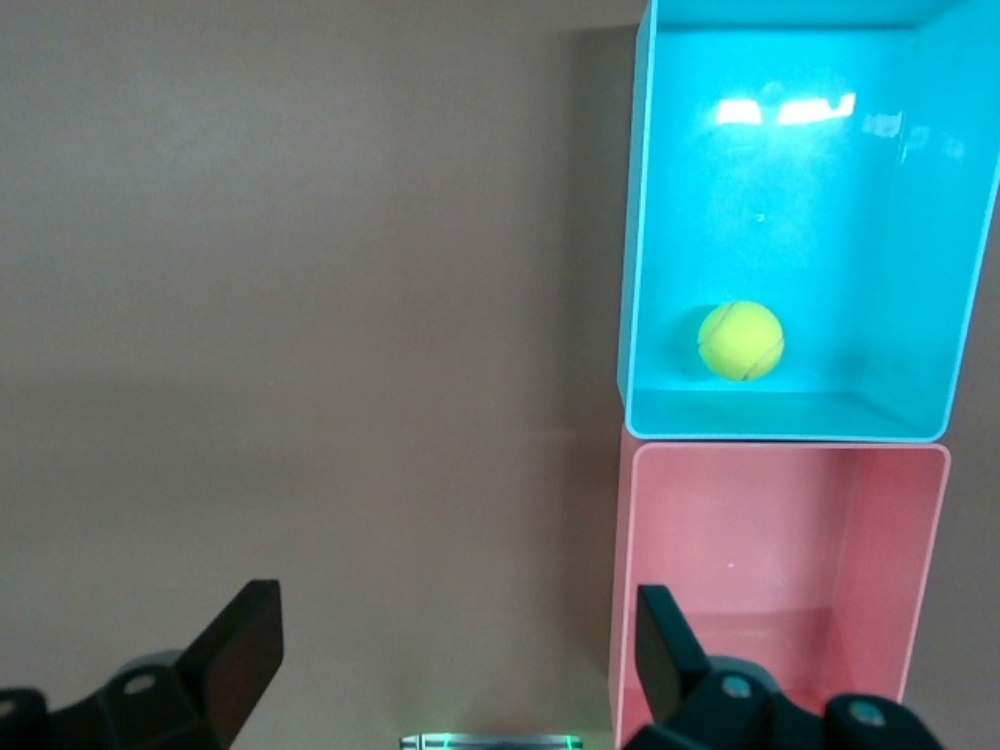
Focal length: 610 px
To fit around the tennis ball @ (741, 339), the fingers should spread 6.4 cm.
